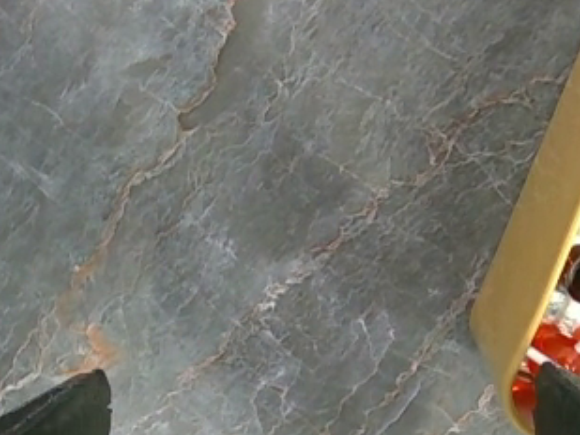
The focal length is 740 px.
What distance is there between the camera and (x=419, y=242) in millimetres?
191

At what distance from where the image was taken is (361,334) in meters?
0.195

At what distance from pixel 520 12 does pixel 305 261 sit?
81 mm

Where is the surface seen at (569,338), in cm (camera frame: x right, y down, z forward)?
(7.1, 3.1, 18.1)

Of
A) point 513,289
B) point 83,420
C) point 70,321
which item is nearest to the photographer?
point 83,420

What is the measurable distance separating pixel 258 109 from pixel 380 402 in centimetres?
8.4

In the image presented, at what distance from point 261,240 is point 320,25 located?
0.184 ft

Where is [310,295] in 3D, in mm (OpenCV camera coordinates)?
(6, 21, 196)

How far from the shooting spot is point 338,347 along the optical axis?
0.645ft

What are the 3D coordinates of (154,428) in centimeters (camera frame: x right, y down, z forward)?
(-3.8, 6.0, 20.6)

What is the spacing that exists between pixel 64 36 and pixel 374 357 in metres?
0.115

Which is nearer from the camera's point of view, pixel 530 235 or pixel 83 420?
pixel 83 420

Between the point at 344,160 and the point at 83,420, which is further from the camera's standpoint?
the point at 344,160

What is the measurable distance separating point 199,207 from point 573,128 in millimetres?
94

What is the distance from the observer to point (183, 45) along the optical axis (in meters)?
0.191

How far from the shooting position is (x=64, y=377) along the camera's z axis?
0.206m

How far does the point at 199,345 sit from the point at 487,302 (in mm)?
78

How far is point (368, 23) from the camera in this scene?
18.5cm

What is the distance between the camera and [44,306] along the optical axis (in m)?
0.204

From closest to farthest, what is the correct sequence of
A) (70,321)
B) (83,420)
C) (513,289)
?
1. (83,420)
2. (513,289)
3. (70,321)

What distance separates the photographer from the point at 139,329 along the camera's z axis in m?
0.202

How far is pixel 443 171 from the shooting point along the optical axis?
18.8 centimetres

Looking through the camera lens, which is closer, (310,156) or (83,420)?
(83,420)
